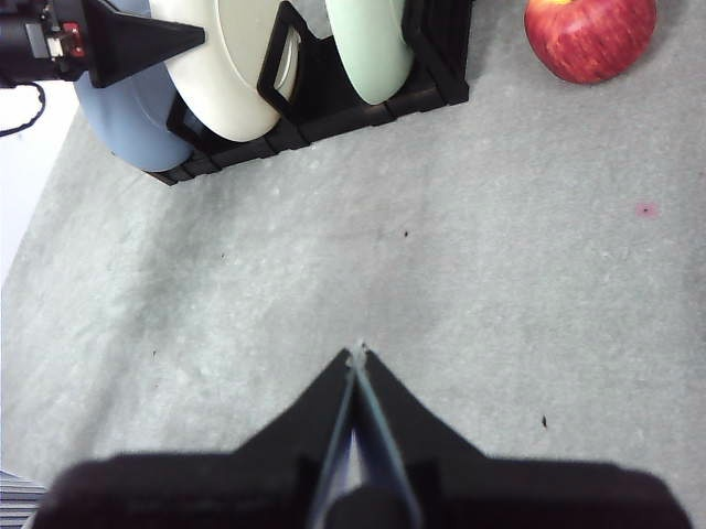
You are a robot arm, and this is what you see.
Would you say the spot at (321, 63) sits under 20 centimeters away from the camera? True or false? false
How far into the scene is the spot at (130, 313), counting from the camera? That's 57.2 centimeters.
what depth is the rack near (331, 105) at Estimated at 47.0 centimeters.
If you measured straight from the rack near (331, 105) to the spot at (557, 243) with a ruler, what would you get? It comes to 25.8 centimeters.
